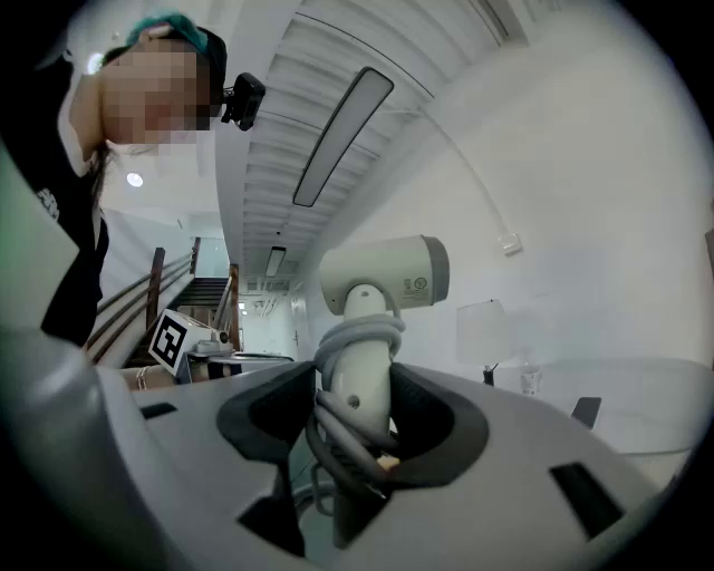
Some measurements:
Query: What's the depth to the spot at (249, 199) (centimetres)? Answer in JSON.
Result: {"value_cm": 168}
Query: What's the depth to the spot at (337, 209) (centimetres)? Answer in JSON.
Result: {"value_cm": 217}
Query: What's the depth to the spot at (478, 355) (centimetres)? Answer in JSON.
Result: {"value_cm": 39}
